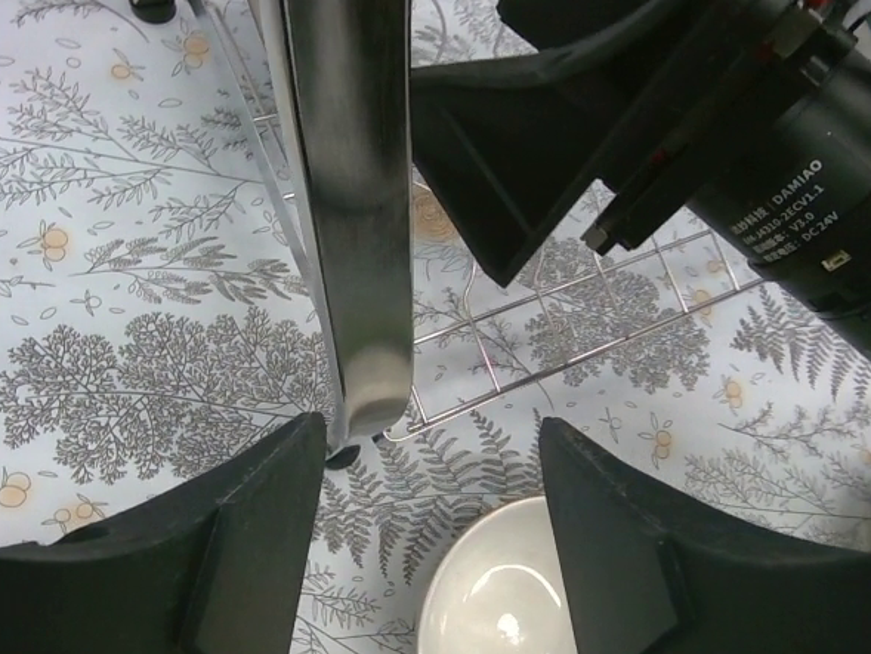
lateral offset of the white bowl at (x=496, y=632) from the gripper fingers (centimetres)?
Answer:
3.1 cm to the right
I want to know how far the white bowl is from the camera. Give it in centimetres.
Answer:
roughly 29.0 cm
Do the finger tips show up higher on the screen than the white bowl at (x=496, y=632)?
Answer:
yes
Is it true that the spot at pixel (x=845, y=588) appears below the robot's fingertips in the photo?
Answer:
yes
